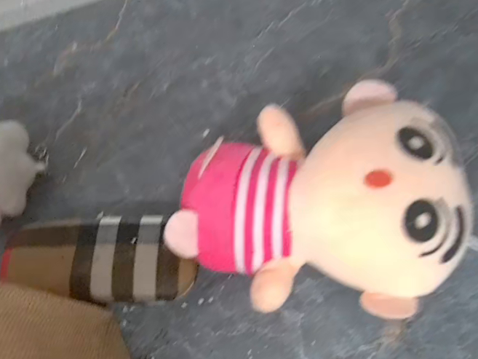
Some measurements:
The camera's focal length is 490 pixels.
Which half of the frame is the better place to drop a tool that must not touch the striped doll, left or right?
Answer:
Left.
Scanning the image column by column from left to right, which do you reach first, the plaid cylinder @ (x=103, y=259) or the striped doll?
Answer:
The plaid cylinder.
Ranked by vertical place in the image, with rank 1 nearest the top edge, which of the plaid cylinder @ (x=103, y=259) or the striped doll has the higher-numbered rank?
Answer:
The plaid cylinder.
